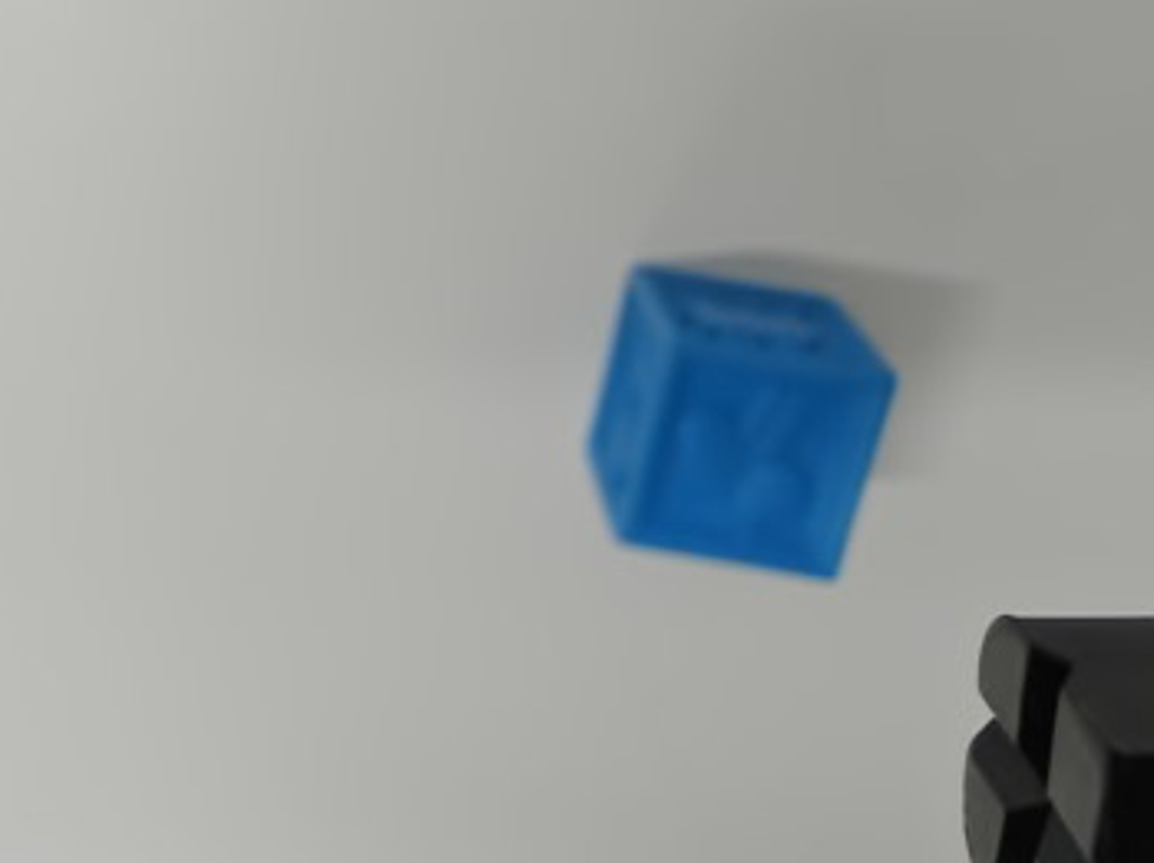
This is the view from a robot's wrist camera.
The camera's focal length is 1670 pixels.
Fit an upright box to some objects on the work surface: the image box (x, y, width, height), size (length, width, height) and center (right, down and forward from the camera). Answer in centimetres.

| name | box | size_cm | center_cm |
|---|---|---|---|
| blue cube | [589, 268, 307, 311] | [5.8, 5.8, 4.9] | [3.5, -0.7, 42.7] |

